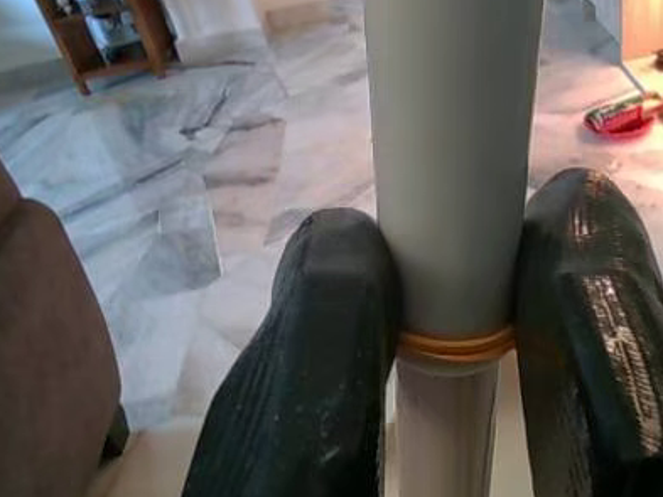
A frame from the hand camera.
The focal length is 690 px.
Between pixel <528, 332> and pixel <4, 379>, the greater distance from the camera belongs to pixel <4, 379>.
Along the camera's viewing axis, pixel <447, 138> is 8 centimetres out.
In camera coordinates, pixel <407, 297> has a depth of 9 centimetres.
In this image, the depth of pixel <522, 61> is roughly 8 centimetres.
The range from the camera to pixel <493, 204> is 8 centimetres.
A string stretched from pixel <493, 204> to pixel <4, 379> would measure 93 centimetres.
The camera's distance to pixel <373, 53> comes out to 8 centimetres.
